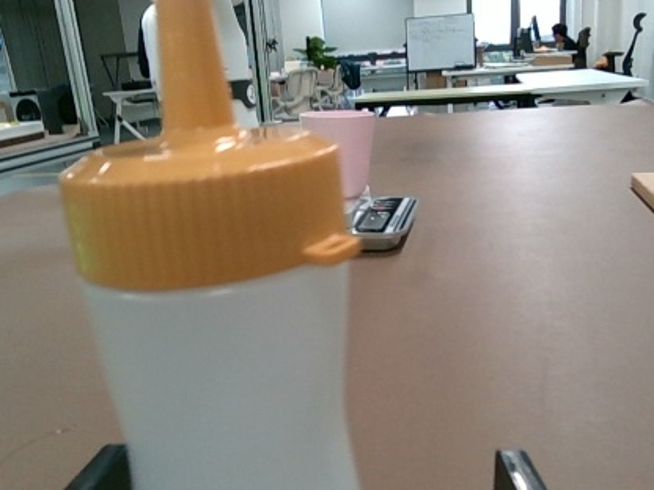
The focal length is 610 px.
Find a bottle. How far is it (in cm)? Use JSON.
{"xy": [211, 241], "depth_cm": 10.9}
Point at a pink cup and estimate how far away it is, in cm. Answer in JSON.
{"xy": [348, 127], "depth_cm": 58.7}
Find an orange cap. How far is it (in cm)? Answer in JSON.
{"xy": [205, 204], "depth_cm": 10.8}
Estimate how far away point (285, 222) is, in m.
0.113
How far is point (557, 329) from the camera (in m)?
0.387
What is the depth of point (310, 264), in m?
0.119
